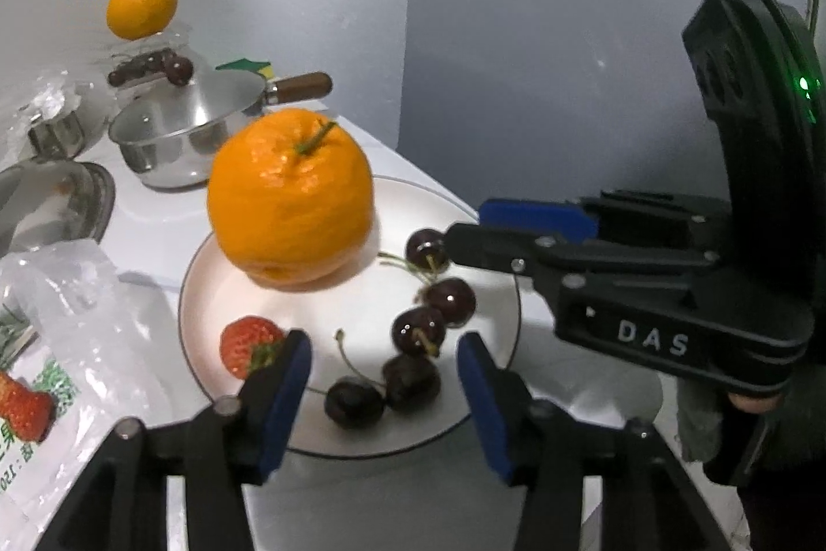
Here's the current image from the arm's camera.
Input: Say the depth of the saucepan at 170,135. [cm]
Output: 23.6 cm
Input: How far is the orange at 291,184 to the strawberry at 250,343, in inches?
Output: 2.9 in
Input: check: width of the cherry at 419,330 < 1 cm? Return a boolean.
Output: false
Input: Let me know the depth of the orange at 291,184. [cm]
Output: 14.7 cm
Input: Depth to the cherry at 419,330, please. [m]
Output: 0.164 m
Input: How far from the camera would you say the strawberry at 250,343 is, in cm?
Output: 14.8 cm
